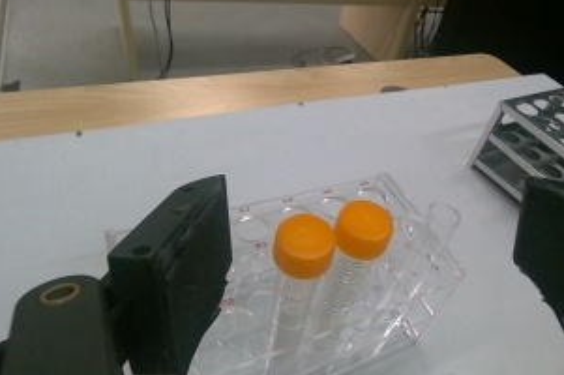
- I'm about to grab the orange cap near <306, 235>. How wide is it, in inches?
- 0.8 inches
